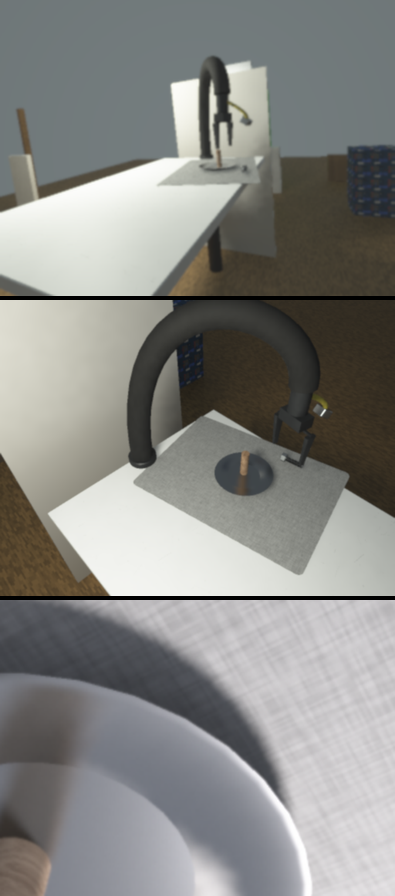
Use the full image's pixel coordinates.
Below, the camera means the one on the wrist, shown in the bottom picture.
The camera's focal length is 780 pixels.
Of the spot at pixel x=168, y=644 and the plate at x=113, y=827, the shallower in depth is the spot at pixel x=168, y=644.
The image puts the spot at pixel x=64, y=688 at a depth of 8.4 inches.
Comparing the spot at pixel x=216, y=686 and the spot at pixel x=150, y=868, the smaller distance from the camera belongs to the spot at pixel x=216, y=686.
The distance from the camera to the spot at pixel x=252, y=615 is 8.6 inches.
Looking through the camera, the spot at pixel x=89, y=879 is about 10.7 inches away.
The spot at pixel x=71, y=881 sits 10.7 inches from the camera.
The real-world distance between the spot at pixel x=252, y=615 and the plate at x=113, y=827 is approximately 3.4 inches.
